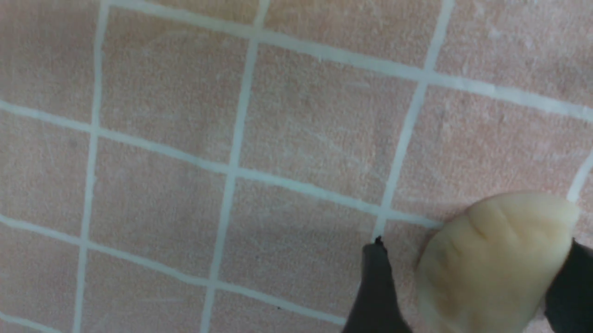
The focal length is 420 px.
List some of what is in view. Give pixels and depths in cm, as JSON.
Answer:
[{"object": "cream dumpling", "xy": [496, 263], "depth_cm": 12.2}]

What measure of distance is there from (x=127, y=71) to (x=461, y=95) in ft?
0.333

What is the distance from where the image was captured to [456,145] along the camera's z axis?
122 millimetres

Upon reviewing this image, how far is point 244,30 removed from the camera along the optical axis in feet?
0.406

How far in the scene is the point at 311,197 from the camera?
133mm

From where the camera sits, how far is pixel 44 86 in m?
0.139

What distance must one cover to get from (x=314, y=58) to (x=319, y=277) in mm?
70

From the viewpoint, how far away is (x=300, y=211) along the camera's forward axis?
134mm

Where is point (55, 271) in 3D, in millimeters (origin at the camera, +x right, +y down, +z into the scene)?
(-92, 36, 156)

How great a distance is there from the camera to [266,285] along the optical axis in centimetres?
14.3

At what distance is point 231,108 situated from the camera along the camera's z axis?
5.12 inches

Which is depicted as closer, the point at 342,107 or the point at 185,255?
the point at 342,107

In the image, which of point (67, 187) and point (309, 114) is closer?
point (309, 114)

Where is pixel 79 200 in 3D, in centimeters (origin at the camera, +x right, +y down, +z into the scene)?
(-7.8, 0.9, 14.7)

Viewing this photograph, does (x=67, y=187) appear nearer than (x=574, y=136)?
No

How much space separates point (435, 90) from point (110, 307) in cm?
13.6

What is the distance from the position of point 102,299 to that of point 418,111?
0.130 metres

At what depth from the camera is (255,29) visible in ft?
0.404
